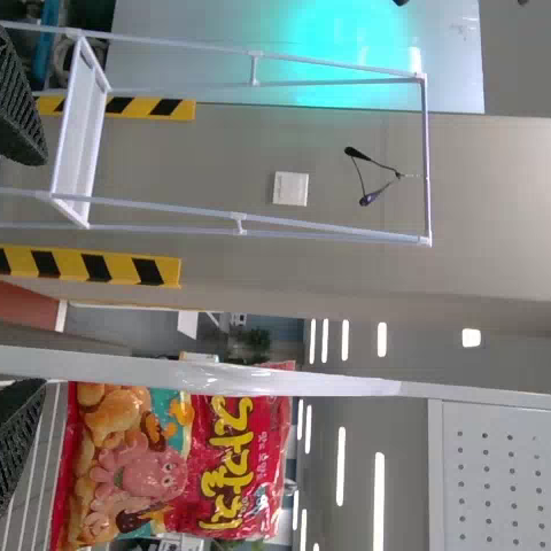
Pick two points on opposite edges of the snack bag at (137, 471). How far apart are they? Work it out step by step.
Physical size: about 21.1 cm
Edge pixels: (60, 466), (282, 482)
Apparent size = sqrt((282 - 60)^2 + (482 - 466)^2) = 223 px
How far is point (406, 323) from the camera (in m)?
2.050
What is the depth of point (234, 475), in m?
0.407
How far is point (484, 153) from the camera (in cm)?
158.6
